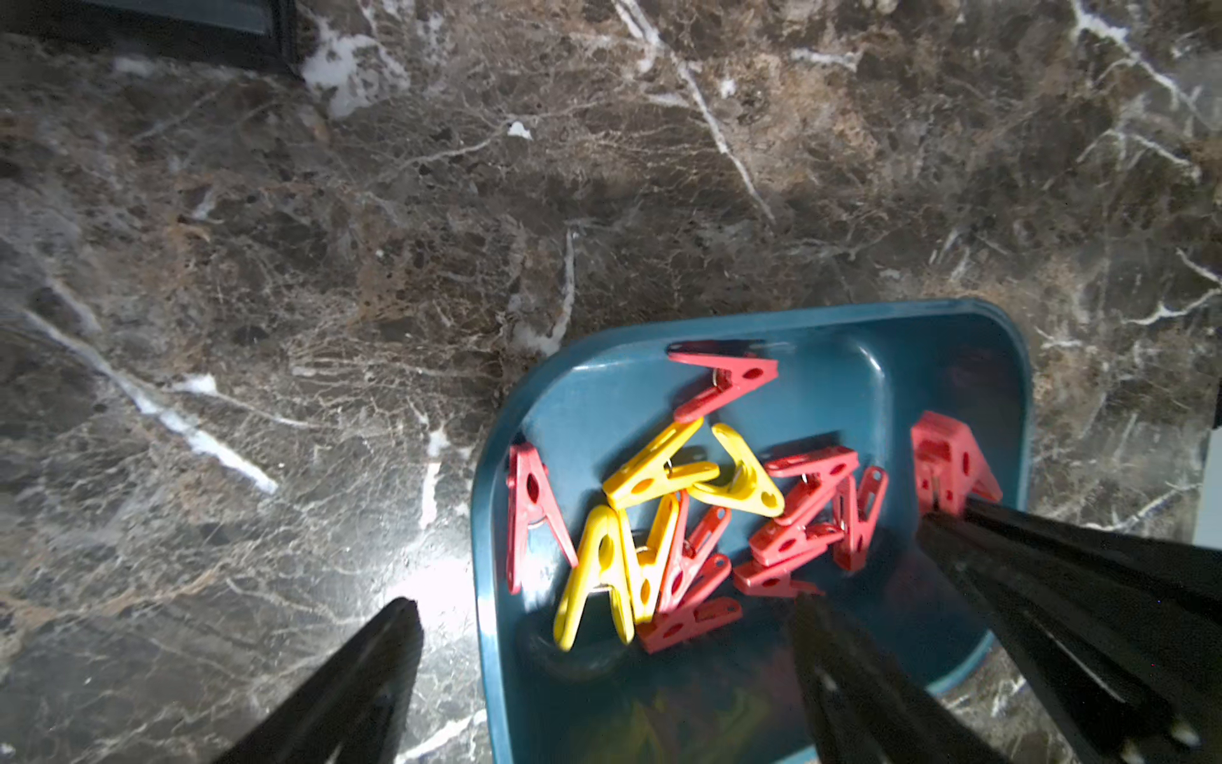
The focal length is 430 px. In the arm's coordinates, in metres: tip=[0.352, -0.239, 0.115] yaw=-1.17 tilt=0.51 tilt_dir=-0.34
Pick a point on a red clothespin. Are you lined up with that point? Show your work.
Red clothespin: at (532, 500)
Going straight down, the gripper lands at: (527, 486)
Gap right in the picture ≈ 0.002 m
Gap up in the picture ≈ -0.006 m
Picture right, in the arm's axes = (cos(yaw), sin(yaw)) = (cos(-1.17), sin(-1.17)) = (0.390, -0.921)
Picture up, in the arm's axes = (-sin(yaw), cos(yaw)) = (0.921, 0.390)
Move = gap right × picture right + gap up × picture up = 0.002 × (0.390, -0.921) + (-0.006) × (0.921, 0.390) = (-0.005, -0.004) m
Goal = tip + move = (0.352, -0.239) + (-0.005, -0.004) = (0.347, -0.243) m
Distance to move = √((-0.005)² + (-0.004)²) = 0.006 m
Lined up (within 0.02 m)? 0.006 < 0.02, so yes
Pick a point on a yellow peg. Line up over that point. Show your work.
Yellow peg: at (642, 481)
Going straight down, the gripper lands at: (527, 486)
Gap right in the picture ≈ 0.053 m
Gap up in the picture ≈ -0.006 m
Picture right, in the arm's axes = (cos(yaw), sin(yaw)) = (cos(-1.17), sin(-1.17)) = (0.390, -0.921)
Picture up, in the arm's axes = (-sin(yaw), cos(yaw)) = (0.921, 0.390)
Move = gap right × picture right + gap up × picture up = 0.053 × (0.390, -0.921) + (-0.006) × (0.921, 0.390) = (0.015, -0.051) m
Goal = tip + move = (0.352, -0.239) + (0.015, -0.051) = (0.367, -0.290) m
Distance to move = √(0.015² + (-0.051)²) = 0.053 m
Lined up before the move (within 0.02 m)? 0.053 ≥ 0.02, so no
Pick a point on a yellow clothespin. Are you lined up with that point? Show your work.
Yellow clothespin: at (753, 495)
Going straight down, the gripper lands at: (527, 486)
Gap right in the picture ≈ 0.108 m
Gap up in the picture ≈ -0.016 m
Picture right, in the arm's axes = (cos(yaw), sin(yaw)) = (cos(-1.17), sin(-1.17)) = (0.390, -0.921)
Picture up, in the arm's axes = (-sin(yaw), cos(yaw)) = (0.921, 0.390)
Move = gap right × picture right + gap up × picture up = 0.108 × (0.390, -0.921) + (-0.016) × (0.921, 0.390) = (0.027, -0.106) m
Goal = tip + move = (0.352, -0.239) + (0.027, -0.106) = (0.379, -0.345) m
Distance to move = √(0.027² + (-0.106)²) = 0.109 m
Lined up (within 0.02 m)? 0.109 ≥ 0.02, so no
